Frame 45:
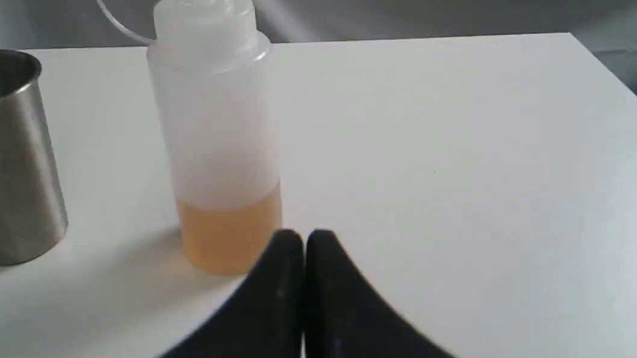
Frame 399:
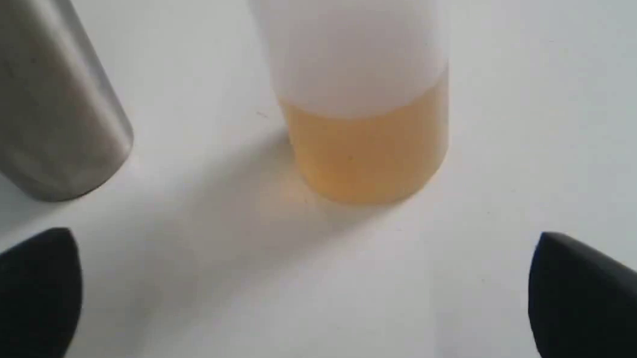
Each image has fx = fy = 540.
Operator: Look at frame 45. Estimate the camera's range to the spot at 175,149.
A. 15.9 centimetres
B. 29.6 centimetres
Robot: B
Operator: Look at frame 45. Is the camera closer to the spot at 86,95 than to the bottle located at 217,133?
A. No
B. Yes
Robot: A
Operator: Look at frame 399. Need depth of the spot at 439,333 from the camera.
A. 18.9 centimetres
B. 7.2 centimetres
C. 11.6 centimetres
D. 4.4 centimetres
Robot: A
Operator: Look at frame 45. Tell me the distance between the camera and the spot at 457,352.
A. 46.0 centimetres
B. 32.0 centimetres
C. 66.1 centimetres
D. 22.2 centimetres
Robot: B
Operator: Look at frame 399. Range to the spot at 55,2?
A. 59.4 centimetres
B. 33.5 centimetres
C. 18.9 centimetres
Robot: C
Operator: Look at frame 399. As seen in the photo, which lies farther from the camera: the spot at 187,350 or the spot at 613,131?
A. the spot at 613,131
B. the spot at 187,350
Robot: A
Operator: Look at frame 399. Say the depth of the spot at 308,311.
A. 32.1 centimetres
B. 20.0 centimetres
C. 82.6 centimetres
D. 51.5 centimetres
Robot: B
